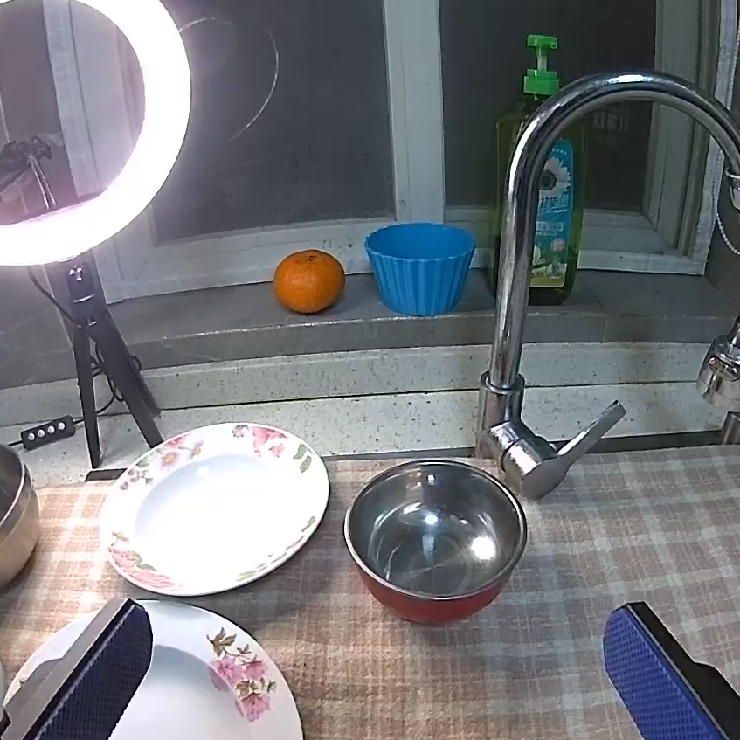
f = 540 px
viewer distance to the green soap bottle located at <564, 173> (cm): 44.5
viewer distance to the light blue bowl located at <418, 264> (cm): 48.2
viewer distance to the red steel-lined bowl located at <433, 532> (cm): 36.9
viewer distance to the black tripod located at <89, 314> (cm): 42.1
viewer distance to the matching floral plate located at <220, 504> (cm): 42.6
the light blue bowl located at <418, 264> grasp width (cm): 9.3
